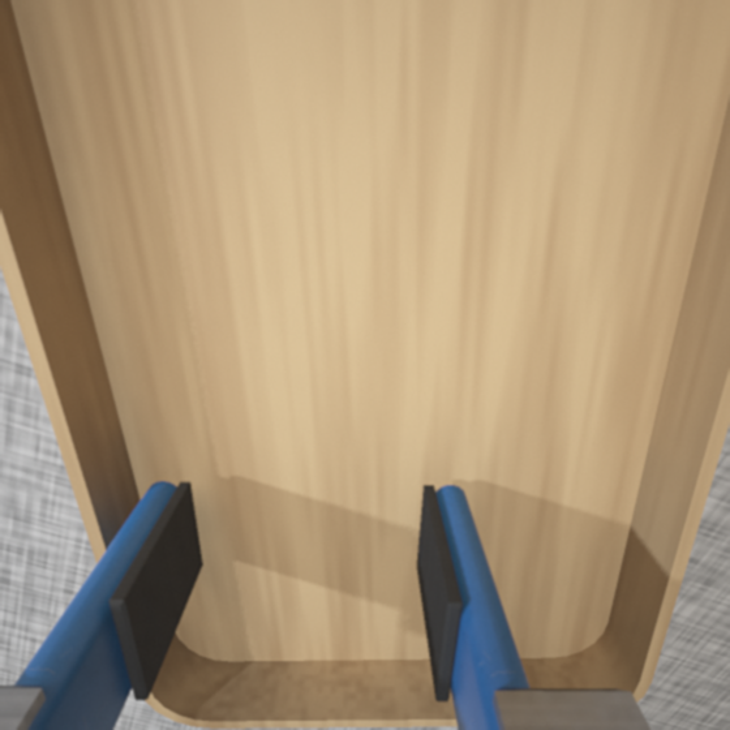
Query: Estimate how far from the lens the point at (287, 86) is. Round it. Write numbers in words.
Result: seven centimetres
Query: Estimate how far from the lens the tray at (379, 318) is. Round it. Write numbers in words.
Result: nine centimetres
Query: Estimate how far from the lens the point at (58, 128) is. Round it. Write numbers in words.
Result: eight centimetres
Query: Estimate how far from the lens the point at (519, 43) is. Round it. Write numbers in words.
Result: seven centimetres
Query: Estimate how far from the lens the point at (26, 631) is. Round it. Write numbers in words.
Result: twelve centimetres
